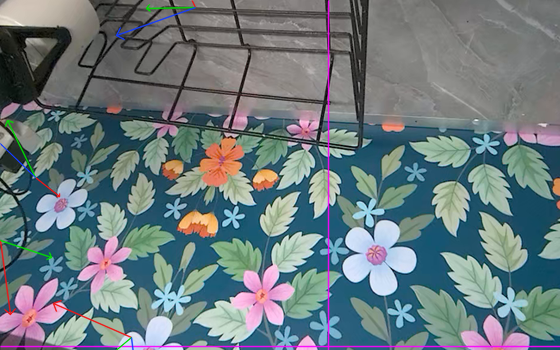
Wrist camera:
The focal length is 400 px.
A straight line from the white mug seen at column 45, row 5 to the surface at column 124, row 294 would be 13.6 inches long.
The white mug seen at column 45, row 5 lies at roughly 15.8 inches from the camera.
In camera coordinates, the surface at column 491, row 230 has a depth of 19.4 inches.
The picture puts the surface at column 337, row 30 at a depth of 18.5 inches.
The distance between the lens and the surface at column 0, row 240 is 25.2 inches.
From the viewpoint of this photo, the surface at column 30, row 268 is 23.6 inches away.
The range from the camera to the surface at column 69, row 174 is 27.1 inches.
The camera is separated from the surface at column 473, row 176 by 21.0 inches.
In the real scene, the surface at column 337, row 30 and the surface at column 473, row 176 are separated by 10.0 inches, point to point.
